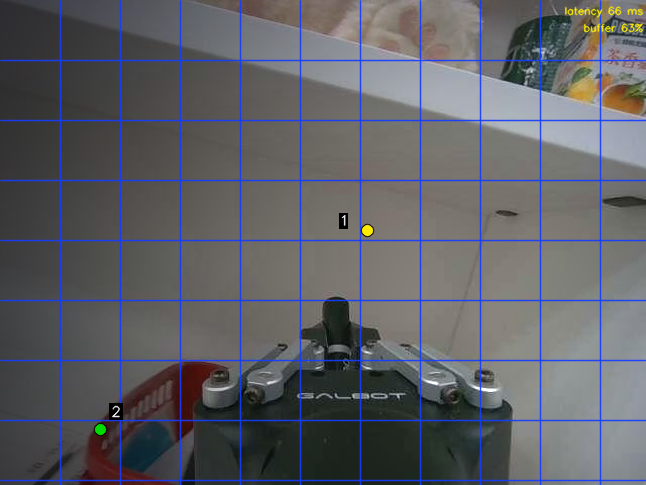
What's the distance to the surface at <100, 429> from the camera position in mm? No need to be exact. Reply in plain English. Depth: 248 mm.
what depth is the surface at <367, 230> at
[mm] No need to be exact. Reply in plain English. 389 mm from the camera.
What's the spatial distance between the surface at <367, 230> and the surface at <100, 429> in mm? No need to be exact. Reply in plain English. Somewhere around 268 mm.
